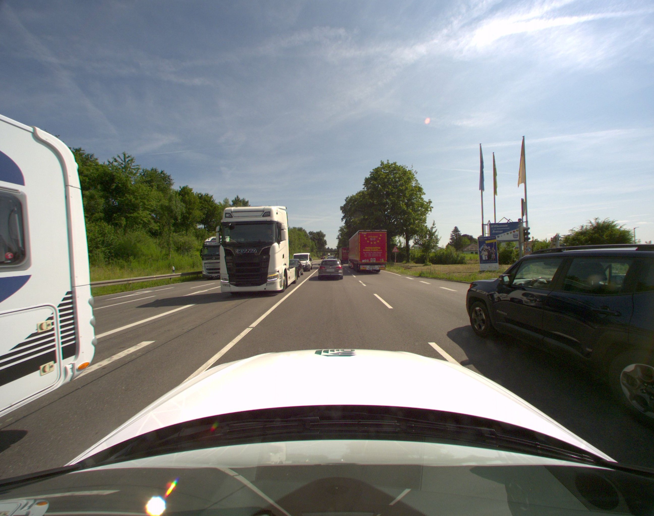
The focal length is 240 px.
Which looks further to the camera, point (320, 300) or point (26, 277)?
point (320, 300)

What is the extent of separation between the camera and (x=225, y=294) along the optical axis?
10885 millimetres

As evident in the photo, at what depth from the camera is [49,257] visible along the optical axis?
2077 mm

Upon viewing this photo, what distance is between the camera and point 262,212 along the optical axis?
9.98m

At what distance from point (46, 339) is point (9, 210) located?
105 cm

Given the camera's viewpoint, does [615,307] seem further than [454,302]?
No

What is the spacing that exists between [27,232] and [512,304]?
18.3ft

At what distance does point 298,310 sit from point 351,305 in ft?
5.65

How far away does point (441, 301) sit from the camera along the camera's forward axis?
328 inches

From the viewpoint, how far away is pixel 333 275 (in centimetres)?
1615

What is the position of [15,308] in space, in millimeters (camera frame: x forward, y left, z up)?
(1833, 2366, -384)

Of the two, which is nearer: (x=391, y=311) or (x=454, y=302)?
(x=391, y=311)

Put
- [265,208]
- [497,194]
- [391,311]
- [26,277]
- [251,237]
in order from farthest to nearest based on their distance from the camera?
1. [497,194]
2. [251,237]
3. [265,208]
4. [391,311]
5. [26,277]

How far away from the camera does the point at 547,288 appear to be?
3.30 metres

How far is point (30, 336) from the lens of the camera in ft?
6.30

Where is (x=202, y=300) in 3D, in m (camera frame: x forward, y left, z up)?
(9.50, 5.00, -1.71)

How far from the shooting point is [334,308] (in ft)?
24.4

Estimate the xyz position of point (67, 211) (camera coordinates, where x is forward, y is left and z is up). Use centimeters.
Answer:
(225, 243, 41)

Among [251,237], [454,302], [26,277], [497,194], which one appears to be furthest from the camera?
[497,194]

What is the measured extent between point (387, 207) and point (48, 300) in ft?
151

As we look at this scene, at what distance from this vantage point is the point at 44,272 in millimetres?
2045

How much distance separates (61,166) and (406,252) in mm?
48794

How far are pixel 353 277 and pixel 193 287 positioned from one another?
36.7 ft
